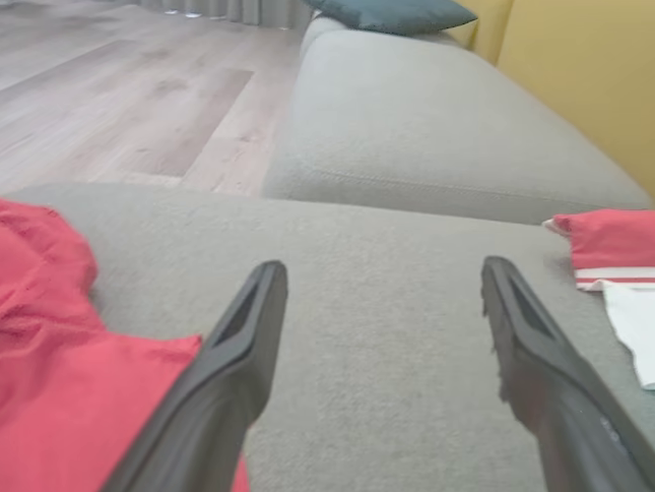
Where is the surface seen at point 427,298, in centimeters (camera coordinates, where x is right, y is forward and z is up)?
(6.8, 33.1, -3.5)

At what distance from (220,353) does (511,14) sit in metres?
1.665

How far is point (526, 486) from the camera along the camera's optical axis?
22.0 centimetres

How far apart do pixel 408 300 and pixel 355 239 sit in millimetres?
89

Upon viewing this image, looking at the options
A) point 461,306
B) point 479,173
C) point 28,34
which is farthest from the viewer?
point 28,34

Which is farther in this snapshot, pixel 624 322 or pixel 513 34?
pixel 513 34

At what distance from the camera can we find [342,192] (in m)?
0.618

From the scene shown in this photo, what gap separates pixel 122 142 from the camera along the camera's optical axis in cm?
144.6

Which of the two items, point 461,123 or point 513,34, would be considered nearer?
point 461,123

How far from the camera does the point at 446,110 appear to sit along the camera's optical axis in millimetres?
782

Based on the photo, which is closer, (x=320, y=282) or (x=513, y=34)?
(x=320, y=282)

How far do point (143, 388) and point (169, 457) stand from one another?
186mm

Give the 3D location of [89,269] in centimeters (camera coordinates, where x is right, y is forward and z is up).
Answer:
(-13.4, 29.7, -1.3)

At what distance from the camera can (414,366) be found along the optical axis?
277mm

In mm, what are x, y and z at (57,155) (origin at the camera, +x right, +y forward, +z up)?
(-686, 1328, 234)

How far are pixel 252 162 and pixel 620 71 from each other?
0.955 m

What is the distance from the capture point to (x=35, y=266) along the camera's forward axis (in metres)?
0.272

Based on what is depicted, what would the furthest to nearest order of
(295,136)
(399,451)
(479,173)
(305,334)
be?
(295,136), (479,173), (305,334), (399,451)

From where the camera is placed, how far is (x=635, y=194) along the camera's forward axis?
66.3 cm

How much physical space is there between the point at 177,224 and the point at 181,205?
0.038 m

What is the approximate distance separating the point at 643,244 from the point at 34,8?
352.0 centimetres

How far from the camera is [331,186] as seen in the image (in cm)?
61.9

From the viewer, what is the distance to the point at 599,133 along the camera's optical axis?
0.892 metres
